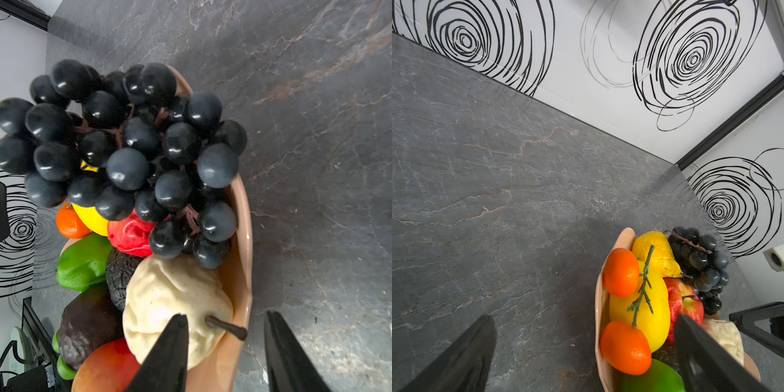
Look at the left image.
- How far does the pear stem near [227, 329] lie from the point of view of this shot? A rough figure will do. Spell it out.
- eleven centimetres
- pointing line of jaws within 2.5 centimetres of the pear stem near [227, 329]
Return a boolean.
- true
